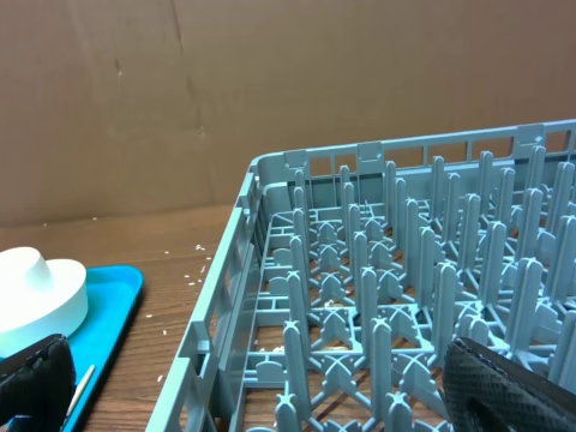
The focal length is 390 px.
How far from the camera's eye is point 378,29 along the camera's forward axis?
0.529m

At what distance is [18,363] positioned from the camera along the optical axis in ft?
0.236

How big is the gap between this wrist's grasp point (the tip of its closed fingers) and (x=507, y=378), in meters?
0.052

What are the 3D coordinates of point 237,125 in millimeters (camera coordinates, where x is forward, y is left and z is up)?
(586, 78, 137)

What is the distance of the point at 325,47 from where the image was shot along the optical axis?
0.538 metres

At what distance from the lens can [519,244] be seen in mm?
393

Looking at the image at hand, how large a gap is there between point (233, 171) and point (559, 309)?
0.445 meters

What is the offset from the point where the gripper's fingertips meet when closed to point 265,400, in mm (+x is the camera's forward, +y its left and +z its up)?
(199, 9, -105)

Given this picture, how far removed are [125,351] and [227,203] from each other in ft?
1.067

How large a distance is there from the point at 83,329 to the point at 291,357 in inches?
10.23

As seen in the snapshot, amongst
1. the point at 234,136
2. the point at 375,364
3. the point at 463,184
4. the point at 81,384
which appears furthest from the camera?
the point at 234,136

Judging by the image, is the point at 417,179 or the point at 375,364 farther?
the point at 417,179

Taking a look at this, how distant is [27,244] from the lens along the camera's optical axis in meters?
0.595

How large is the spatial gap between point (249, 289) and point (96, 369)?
15.1 centimetres

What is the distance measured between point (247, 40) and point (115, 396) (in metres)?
0.458

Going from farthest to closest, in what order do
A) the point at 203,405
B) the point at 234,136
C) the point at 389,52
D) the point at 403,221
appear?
1. the point at 234,136
2. the point at 389,52
3. the point at 403,221
4. the point at 203,405

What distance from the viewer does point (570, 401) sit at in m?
0.067

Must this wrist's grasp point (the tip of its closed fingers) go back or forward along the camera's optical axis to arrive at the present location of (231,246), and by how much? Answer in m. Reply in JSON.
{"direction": "forward", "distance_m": 0.225}

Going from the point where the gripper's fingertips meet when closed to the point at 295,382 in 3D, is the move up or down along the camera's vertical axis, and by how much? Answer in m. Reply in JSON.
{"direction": "down", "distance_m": 0.072}

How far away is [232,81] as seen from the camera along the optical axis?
1.825 feet

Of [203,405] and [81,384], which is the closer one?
[203,405]

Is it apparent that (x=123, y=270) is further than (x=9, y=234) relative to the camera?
No

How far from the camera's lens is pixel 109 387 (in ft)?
1.053

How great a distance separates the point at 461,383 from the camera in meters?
0.090

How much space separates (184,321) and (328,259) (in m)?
0.167

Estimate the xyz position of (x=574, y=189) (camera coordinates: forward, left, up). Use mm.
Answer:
(454, -316, 30)

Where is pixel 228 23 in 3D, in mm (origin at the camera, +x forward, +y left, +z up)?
(521, 81, 262)
